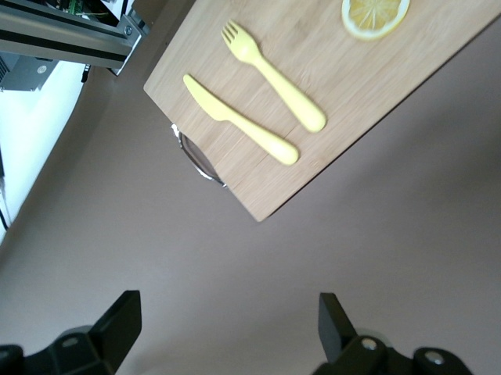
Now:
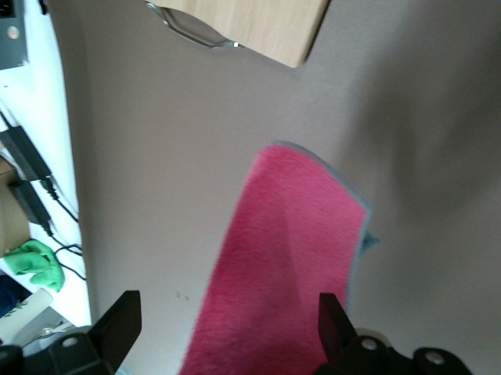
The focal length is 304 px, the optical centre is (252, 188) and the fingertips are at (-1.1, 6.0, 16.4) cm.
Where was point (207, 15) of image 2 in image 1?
[213, 158]
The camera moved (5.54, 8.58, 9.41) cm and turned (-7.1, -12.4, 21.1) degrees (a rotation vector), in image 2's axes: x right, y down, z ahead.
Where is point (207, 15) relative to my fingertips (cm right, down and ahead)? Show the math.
Match in image 1: (213, 158)
Lens distortion: small
With the camera's turn undone = (213, 158) rotated by (7.1, 12.4, -21.1) degrees = (262, 125)
Shift in y = 125 - 15 = 110 px
Pixels from centre = 125 - 188 = -63 px
Depth = (focal length · move down - pixels from centre · move ahead) / shift = (304 · 8.58 - (-63) · 9.41) / 110 = (2608.32 - (-592.83)) / 110 = 3201.15 / 110 = 29.1 cm
Right of the camera ≈ -4.4 cm
Down from the camera ≈ -16.8 cm
Offset = (right, down, depth) - fingertips = (-4.4, -16.8, 29.1) - (-1.1, 6.0, 16.4) = (-3.3, -22.8, 12.7) cm
Between the fingers? no
